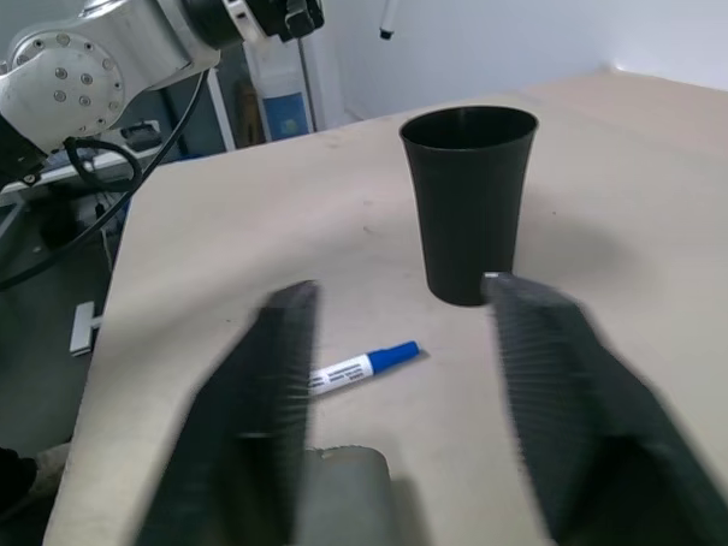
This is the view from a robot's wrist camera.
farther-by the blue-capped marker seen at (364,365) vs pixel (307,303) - 7.0in.
